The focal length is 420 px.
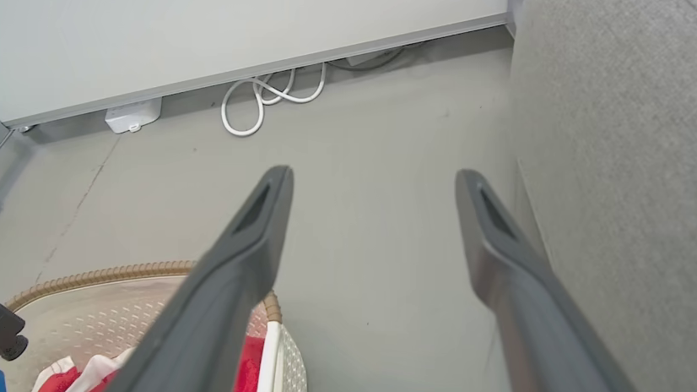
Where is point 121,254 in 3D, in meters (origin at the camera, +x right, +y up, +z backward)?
(-0.324, -0.083, -0.617)

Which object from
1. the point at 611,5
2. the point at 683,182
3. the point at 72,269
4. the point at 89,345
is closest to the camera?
the point at 683,182

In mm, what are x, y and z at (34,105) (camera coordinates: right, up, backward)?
(-561, 162, -745)

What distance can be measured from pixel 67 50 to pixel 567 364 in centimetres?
81.1

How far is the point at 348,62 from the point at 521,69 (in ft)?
1.575

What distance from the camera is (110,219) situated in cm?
66.5

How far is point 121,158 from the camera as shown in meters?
0.752

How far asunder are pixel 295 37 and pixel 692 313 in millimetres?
622

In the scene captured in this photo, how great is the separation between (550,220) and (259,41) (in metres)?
0.530

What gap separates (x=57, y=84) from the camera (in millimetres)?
713

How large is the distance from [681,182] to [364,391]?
359 millimetres

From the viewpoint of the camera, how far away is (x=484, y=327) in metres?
0.432

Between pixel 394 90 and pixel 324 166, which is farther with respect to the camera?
pixel 394 90

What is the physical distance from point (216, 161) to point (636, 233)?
0.619m

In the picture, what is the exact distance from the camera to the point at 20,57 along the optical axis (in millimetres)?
666

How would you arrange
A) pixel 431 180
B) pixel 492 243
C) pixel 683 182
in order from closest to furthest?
pixel 492 243 → pixel 683 182 → pixel 431 180

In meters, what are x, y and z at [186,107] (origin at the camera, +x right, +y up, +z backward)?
(-0.310, 0.170, -0.799)

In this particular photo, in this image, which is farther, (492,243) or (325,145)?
(325,145)

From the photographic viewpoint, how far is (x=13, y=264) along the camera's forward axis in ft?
2.161

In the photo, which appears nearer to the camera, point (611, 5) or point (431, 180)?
point (611, 5)

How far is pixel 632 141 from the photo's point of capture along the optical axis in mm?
178

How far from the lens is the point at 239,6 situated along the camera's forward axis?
603mm

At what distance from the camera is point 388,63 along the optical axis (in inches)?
28.94
